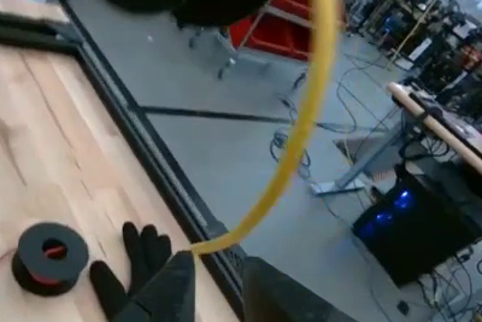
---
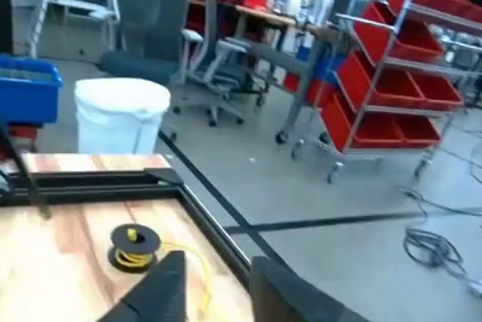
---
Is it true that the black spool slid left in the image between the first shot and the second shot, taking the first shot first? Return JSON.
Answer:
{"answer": "no"}
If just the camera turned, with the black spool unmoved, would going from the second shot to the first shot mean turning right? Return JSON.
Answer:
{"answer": "yes"}
